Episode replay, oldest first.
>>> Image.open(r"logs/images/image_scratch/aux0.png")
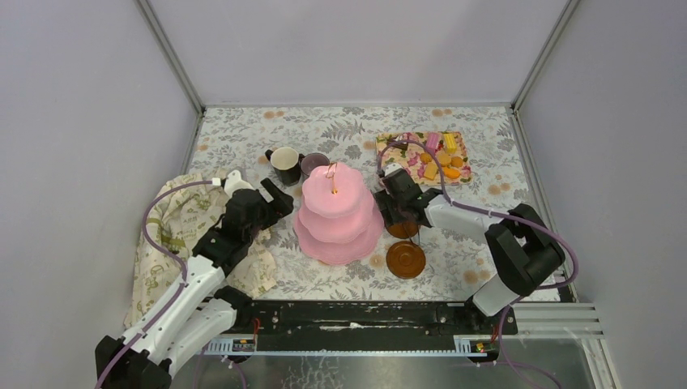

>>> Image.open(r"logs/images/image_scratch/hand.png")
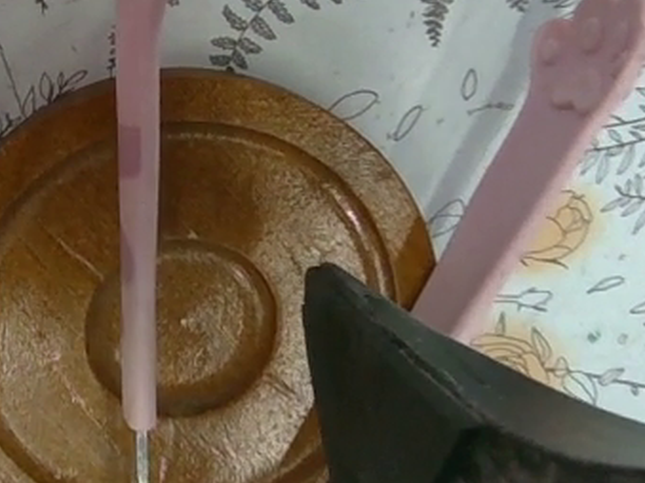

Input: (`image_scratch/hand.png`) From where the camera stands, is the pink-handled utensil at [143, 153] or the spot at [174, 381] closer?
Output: The pink-handled utensil at [143, 153]
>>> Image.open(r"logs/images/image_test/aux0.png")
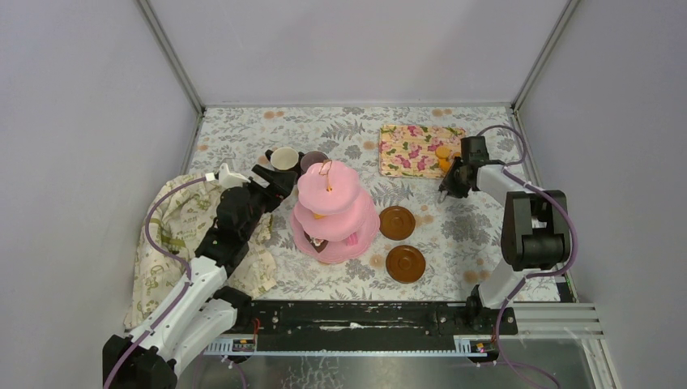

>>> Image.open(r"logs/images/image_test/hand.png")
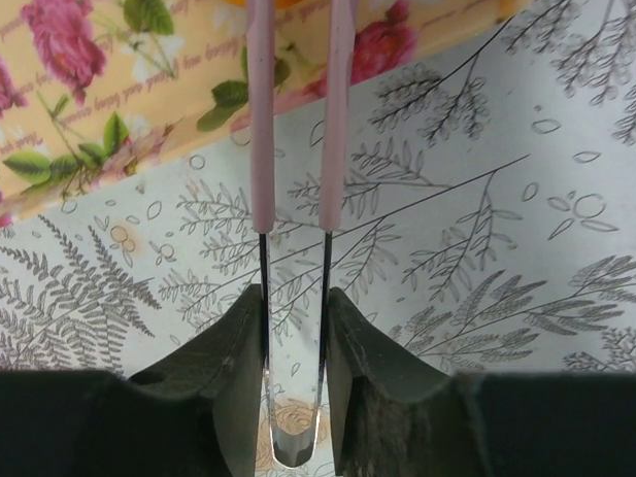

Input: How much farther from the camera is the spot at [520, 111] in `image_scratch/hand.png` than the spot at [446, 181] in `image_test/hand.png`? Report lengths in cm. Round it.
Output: 4 cm
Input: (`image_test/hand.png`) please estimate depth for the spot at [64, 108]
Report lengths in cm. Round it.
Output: 17 cm
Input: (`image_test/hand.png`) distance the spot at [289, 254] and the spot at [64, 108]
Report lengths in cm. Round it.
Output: 10 cm
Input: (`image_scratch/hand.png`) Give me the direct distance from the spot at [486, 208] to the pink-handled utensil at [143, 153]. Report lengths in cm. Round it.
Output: 7 cm
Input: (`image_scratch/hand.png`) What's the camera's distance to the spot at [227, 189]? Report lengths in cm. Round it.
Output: 16 cm
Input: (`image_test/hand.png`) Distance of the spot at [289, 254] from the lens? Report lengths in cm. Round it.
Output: 18 cm
